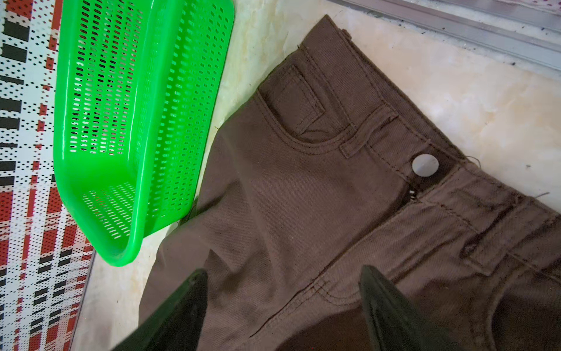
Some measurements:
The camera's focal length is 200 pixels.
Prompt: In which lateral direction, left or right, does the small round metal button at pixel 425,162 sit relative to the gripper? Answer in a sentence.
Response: Measured against the claw, the small round metal button at pixel 425,162 lies right.

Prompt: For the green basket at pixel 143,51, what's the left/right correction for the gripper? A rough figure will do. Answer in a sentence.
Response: Compared with the fingertips, the green basket at pixel 143,51 sits off to the side by 25 cm to the left.

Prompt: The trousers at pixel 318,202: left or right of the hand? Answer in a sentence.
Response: Compared with the jaws, the trousers at pixel 318,202 are off to the right.

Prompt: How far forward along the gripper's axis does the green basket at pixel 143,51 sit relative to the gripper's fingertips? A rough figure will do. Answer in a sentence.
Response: Along the tool axis, the green basket at pixel 143,51 sits beyond the tool tip by 34 cm.

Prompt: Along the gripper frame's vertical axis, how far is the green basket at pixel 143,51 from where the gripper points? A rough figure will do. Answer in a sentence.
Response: The TCP, moving up or down in the gripper's frame to center on the green basket at pixel 143,51, needs to go 11 cm up.

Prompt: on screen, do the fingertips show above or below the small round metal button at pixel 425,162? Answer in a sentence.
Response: The fingertips appear below the small round metal button at pixel 425,162 in the 2D image.

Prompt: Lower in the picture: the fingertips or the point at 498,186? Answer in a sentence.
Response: In the picture, the fingertips appear lower than the point at 498,186.

